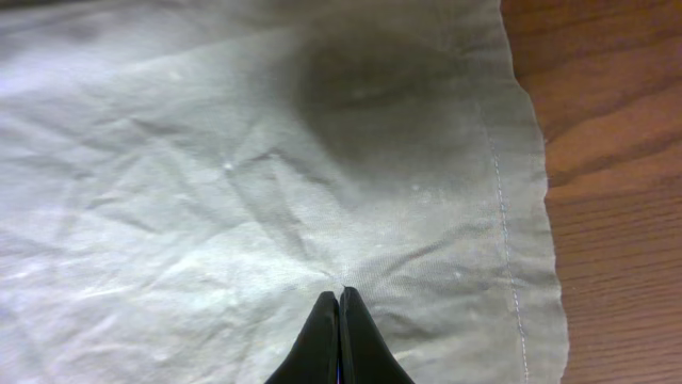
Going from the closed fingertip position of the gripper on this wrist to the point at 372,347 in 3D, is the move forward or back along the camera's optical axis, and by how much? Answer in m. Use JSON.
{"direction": "back", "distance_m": 0.032}

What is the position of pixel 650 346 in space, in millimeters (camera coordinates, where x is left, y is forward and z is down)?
(-168, 184, 83)

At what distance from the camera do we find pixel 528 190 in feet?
0.507

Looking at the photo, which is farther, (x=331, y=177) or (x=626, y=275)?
(x=626, y=275)

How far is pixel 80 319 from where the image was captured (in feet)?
0.542

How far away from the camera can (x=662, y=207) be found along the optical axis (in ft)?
0.524

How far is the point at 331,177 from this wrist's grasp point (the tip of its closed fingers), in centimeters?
6.7

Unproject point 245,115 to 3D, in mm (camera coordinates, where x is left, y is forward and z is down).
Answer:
(37, 139, -30)

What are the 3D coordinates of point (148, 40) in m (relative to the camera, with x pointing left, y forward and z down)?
(0.072, 0.130, -0.057)

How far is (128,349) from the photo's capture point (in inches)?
6.74

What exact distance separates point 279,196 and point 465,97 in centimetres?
8.8

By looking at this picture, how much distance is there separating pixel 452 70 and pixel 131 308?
0.180m

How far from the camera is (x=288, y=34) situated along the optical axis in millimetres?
132

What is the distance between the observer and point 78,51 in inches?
5.12

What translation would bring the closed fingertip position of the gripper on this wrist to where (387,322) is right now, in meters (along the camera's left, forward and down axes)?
(-0.025, 0.078, 0.031)

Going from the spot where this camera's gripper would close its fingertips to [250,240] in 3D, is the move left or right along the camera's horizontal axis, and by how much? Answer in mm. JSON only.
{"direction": "left", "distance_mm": 39}

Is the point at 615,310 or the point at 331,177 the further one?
the point at 615,310

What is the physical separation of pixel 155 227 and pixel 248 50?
0.086 metres

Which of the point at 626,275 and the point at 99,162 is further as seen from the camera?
the point at 626,275

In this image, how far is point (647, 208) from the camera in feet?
0.524

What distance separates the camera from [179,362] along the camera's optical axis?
0.572ft

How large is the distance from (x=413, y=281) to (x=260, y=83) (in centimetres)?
11.3

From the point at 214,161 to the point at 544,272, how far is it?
16.3cm

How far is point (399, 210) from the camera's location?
0.509 ft

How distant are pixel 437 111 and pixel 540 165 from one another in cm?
5.4
